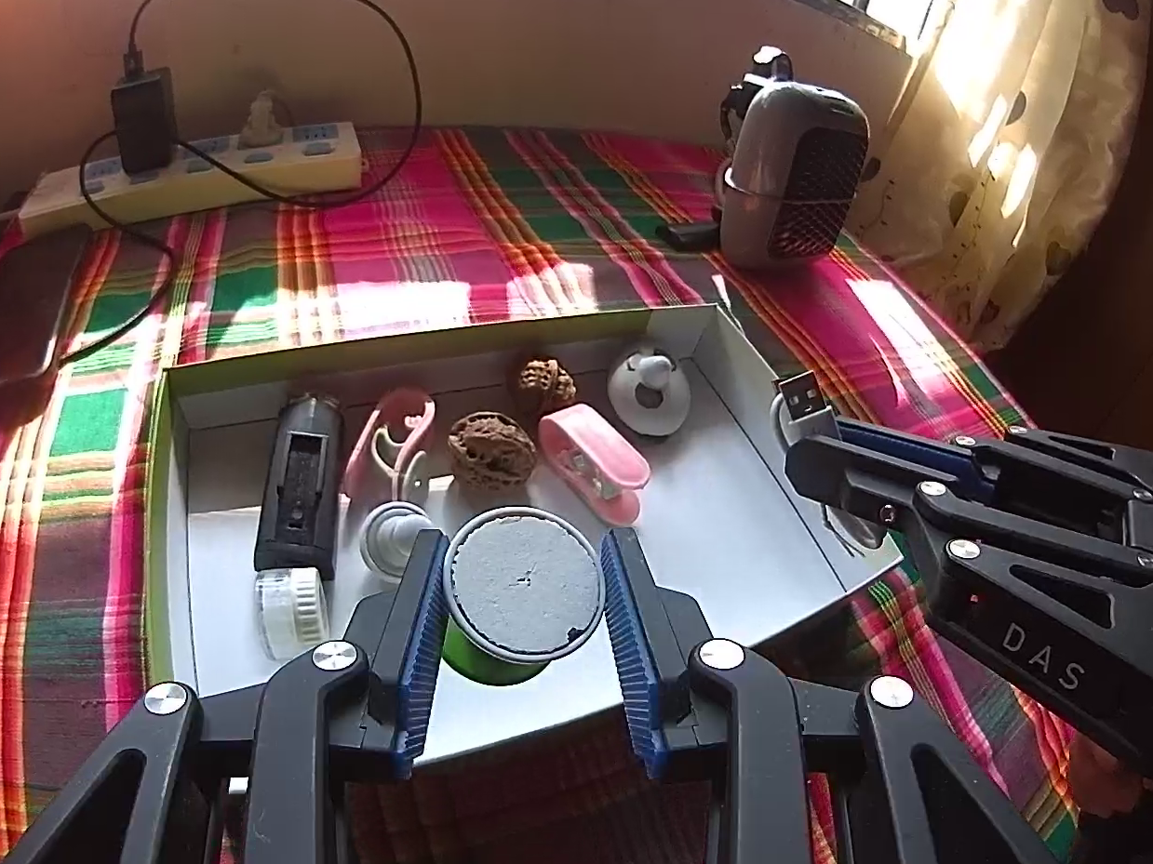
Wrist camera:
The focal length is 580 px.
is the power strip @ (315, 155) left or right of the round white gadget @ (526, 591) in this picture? Left.
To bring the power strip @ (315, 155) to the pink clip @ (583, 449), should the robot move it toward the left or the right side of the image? Right.
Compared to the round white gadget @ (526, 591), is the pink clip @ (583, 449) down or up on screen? Up.
